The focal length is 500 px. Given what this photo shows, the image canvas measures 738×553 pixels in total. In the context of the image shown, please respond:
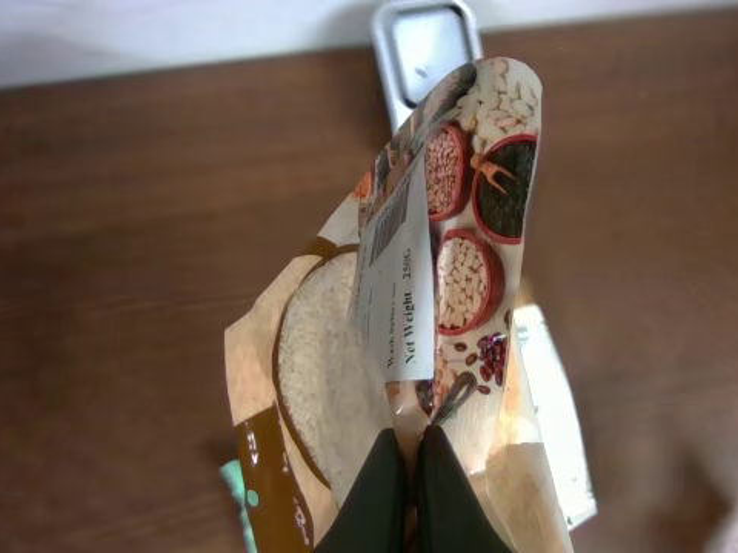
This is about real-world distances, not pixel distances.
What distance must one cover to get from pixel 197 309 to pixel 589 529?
39.2cm

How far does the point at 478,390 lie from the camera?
98mm

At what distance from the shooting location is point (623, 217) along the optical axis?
1.583ft

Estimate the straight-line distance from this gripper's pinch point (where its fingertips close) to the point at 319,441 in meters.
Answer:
0.041

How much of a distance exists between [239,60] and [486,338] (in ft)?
1.616

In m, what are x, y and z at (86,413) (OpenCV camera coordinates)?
(-0.229, 0.113, 0.429)

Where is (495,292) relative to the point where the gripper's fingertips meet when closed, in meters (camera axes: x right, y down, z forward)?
(0.017, -0.031, 0.004)

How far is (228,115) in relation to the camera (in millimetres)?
495

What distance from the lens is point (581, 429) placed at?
43.4cm

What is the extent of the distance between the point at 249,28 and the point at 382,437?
18.67 inches

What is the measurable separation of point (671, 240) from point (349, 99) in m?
0.355

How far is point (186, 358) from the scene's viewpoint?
1.447 feet

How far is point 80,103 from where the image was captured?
0.493 meters

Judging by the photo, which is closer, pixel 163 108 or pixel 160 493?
pixel 160 493

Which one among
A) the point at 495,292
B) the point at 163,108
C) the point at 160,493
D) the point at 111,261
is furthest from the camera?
the point at 163,108

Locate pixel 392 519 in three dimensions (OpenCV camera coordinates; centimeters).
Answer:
(0.3, 3.1, 6.3)

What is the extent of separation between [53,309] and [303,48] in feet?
1.089

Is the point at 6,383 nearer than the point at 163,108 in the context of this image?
Yes

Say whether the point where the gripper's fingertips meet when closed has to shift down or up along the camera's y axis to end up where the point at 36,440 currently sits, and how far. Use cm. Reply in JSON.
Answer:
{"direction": "down", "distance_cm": 9.7}

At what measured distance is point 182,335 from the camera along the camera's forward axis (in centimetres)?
44.6

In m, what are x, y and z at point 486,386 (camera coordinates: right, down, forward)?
(0.024, 0.022, 0.099)

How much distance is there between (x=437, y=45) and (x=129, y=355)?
0.373 m

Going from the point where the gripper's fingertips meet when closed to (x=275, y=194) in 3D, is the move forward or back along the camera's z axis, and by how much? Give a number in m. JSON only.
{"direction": "forward", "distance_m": 0.383}

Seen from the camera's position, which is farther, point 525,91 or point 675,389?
point 675,389

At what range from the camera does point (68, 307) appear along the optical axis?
448 mm

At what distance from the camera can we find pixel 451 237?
0.101 metres

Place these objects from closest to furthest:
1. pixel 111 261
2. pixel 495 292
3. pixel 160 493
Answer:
pixel 495 292 → pixel 160 493 → pixel 111 261
